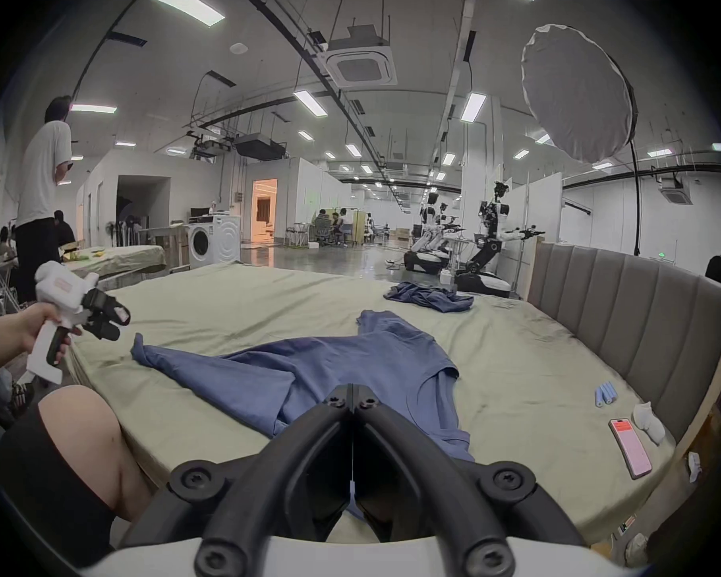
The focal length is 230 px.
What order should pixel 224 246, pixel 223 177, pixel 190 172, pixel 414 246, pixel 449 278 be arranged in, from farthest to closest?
pixel 223 177 → pixel 190 172 → pixel 414 246 → pixel 449 278 → pixel 224 246

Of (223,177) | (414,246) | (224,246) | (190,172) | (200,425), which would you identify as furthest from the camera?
(223,177)

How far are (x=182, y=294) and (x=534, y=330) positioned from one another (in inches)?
53.12

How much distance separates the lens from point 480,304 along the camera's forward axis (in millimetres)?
945

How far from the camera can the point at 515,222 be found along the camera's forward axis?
319.6 centimetres

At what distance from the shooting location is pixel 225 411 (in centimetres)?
26.1

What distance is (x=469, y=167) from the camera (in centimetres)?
532.2

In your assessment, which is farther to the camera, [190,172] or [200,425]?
[190,172]

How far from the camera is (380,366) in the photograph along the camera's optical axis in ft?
1.322

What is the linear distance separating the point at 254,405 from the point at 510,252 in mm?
4266

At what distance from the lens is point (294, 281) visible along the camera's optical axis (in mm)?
1034

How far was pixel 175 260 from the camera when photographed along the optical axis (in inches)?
109.75

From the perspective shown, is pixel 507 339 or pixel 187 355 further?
pixel 507 339

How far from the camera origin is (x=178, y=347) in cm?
38.2

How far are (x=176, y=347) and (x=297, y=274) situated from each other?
822 mm

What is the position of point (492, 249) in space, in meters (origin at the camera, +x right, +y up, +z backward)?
(1.611, 0.477, -2.434)

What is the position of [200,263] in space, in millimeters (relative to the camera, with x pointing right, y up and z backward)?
(-2263, 367, -2669)

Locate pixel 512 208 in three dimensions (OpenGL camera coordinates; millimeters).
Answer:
(2707, 1432, -3281)

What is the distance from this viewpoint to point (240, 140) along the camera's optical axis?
212.82 inches

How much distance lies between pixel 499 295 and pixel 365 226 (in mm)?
5892

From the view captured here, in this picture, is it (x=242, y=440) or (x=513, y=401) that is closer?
(x=242, y=440)

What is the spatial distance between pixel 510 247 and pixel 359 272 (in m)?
2.767

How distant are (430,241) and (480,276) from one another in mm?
1972
